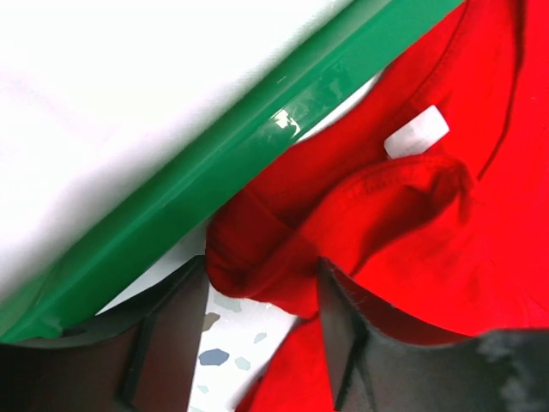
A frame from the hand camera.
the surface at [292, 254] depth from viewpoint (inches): 6
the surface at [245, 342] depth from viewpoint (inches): 7
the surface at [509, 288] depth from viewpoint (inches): 8
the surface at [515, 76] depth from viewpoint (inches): 6
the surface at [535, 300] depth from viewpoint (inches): 9
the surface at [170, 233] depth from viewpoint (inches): 3
